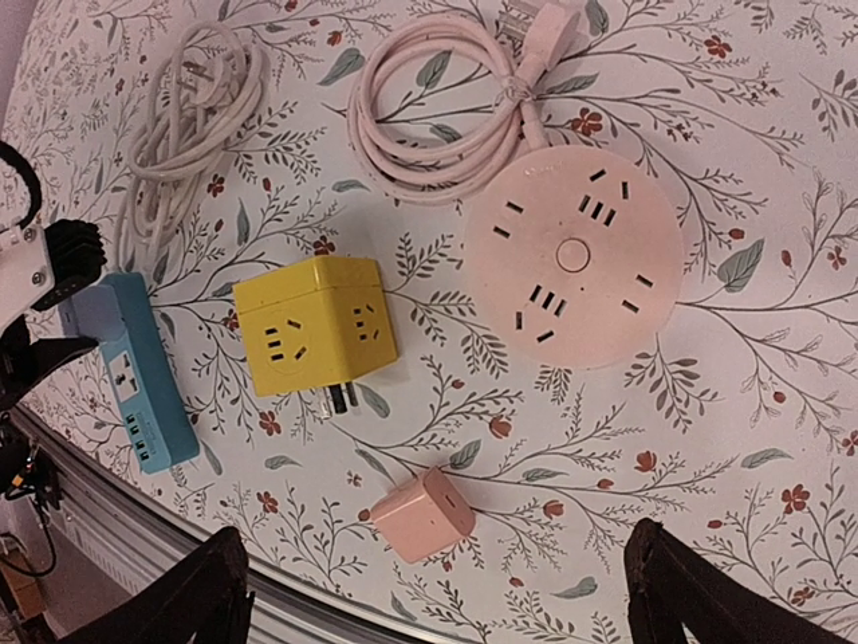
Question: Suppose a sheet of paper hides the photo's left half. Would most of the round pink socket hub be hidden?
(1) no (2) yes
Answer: 1

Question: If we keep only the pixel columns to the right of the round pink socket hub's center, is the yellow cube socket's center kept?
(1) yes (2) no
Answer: 2

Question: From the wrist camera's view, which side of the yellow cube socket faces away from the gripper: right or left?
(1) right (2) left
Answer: 2

